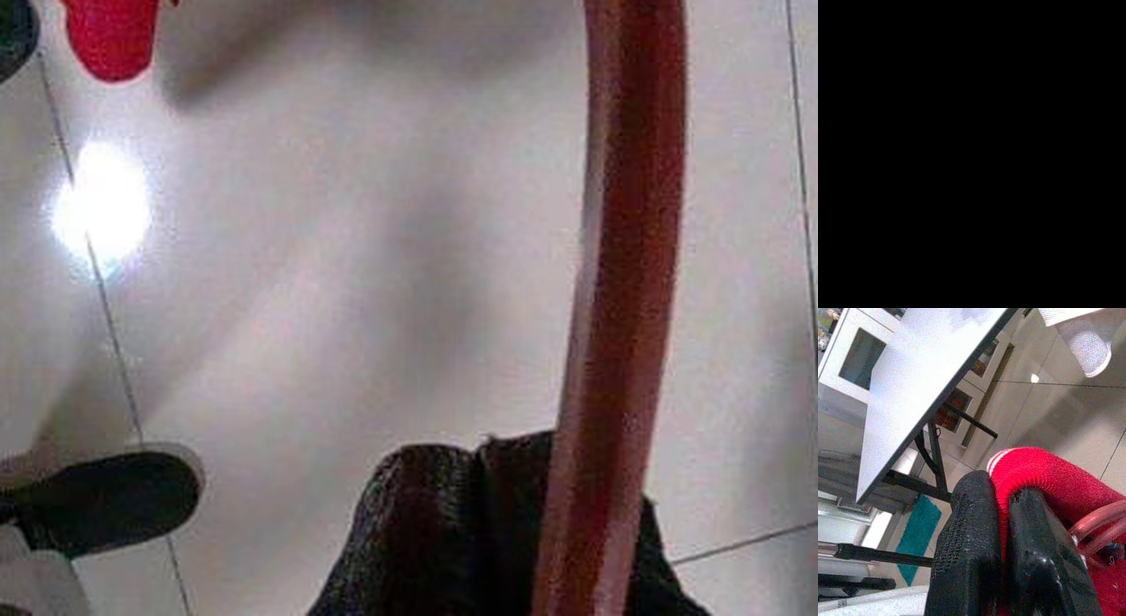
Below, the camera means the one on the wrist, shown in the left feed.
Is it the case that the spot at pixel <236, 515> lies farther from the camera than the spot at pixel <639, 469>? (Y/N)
Y

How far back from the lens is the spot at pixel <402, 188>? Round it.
~66 centimeters

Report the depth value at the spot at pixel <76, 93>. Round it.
~62 centimeters

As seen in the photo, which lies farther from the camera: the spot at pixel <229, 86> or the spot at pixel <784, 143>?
the spot at pixel <784, 143>

